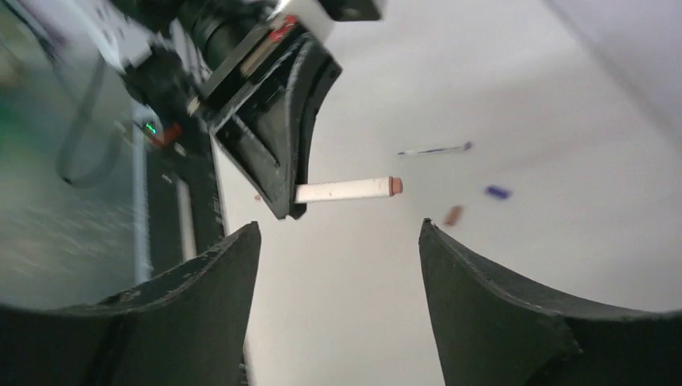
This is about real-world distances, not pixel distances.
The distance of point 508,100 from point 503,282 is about 59.6 cm.
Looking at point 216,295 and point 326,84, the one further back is point 326,84.
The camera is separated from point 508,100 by 59.9 cm.
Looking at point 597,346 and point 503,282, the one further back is point 503,282.
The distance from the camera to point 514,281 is 9.0 cm.
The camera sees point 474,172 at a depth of 53.9 cm.
